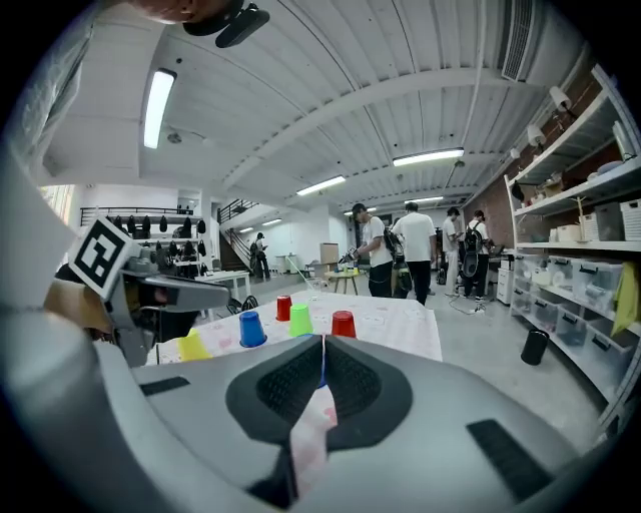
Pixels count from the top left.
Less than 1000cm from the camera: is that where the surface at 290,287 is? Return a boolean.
true
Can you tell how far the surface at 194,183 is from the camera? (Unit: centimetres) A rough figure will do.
247cm
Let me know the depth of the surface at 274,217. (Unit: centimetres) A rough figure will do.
538cm
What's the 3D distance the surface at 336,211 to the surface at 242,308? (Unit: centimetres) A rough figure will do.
417cm
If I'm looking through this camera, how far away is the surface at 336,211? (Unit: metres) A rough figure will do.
5.09m
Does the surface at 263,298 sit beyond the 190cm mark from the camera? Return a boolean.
true
